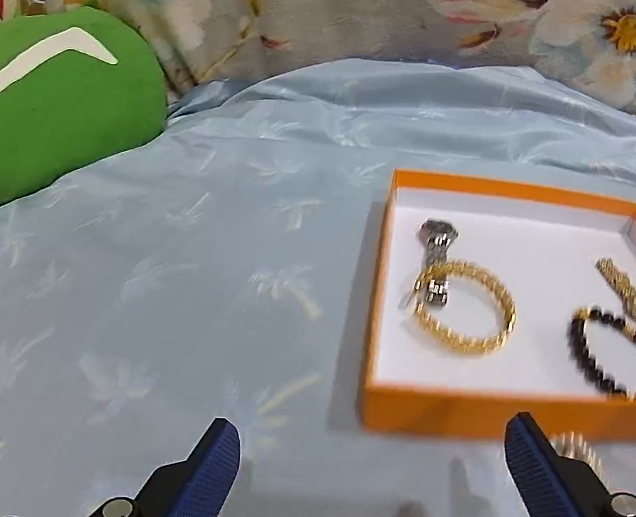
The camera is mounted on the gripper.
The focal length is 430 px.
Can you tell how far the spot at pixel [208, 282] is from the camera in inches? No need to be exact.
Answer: 10in.
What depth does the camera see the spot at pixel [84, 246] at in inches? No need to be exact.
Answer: 12in.
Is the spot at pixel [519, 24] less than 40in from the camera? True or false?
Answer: True.
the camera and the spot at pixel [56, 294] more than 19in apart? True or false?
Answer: False.
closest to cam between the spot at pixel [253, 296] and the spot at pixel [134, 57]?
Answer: The spot at pixel [253, 296].
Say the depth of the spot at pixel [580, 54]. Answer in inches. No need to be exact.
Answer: 17in.
